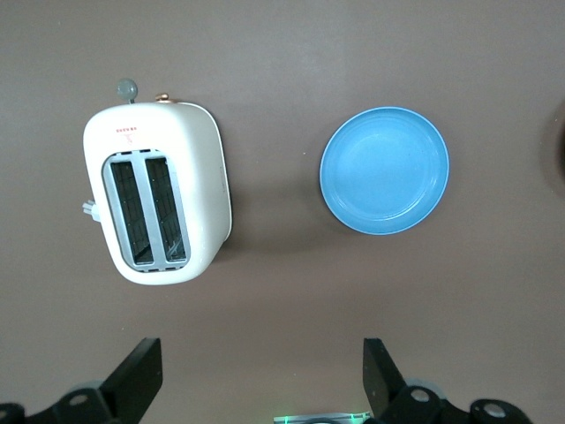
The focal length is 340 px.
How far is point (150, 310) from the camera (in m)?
0.624
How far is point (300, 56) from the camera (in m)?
0.502
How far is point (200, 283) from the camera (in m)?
0.607
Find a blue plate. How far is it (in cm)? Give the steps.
Pixel: (385, 161)
Endpoints: (320, 170), (448, 170)
Span in the image = 448 - 320 = 128 px
Actual span ~ 19.5 cm
Distance = focal length * actual span / span in the image = 340 * 19.5 / 128 = 51.8 cm
